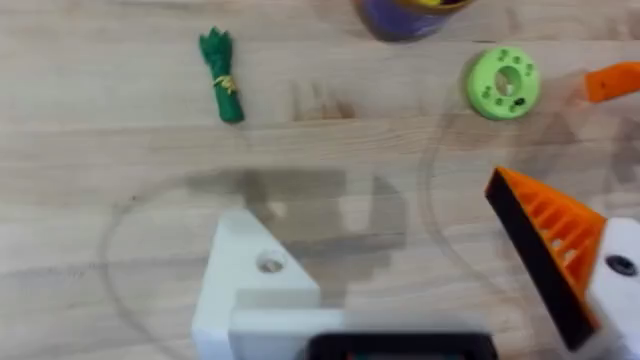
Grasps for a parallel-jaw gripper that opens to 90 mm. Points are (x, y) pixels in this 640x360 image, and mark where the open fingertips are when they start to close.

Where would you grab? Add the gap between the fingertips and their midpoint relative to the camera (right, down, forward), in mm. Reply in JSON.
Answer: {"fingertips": [[203, 80], [241, 76]], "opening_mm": 44, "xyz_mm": [-110, -122, 424]}

